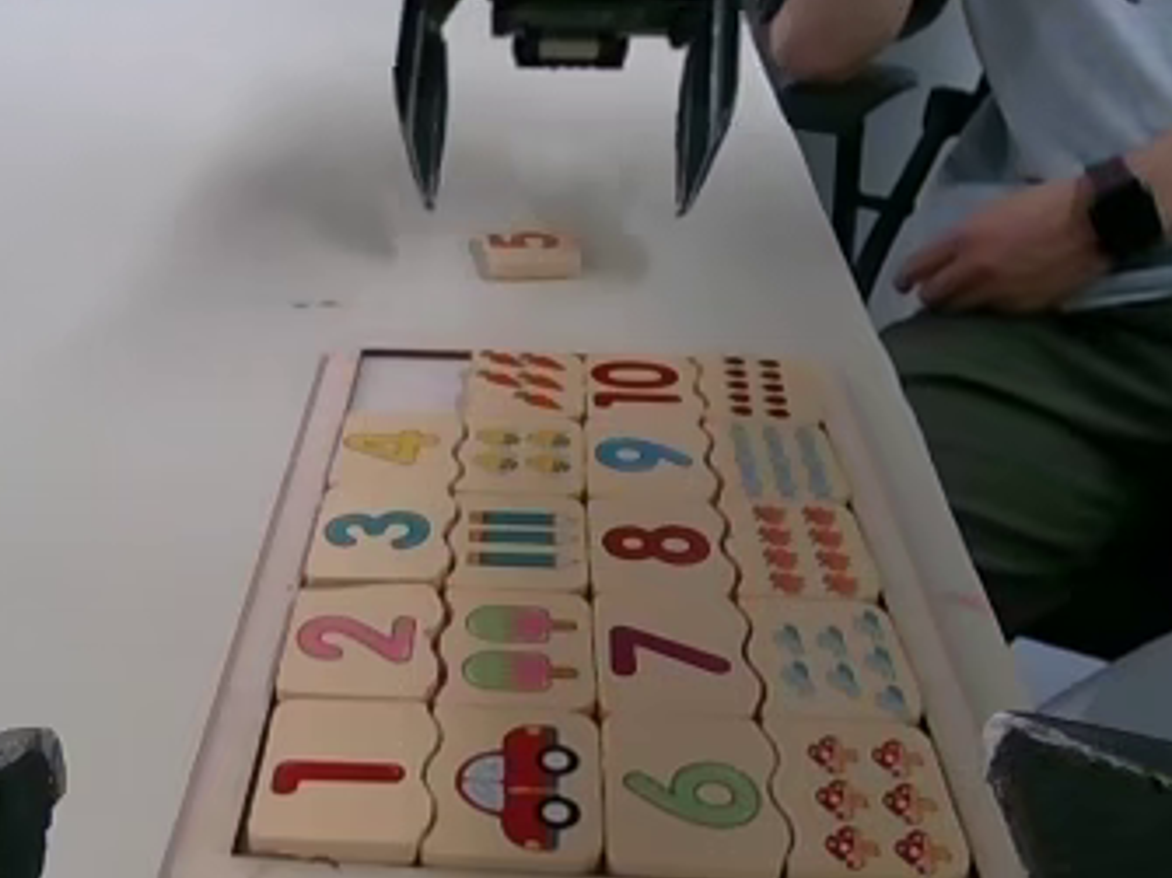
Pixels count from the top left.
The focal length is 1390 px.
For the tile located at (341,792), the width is 27 mm.
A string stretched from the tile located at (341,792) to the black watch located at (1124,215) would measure 863 mm.
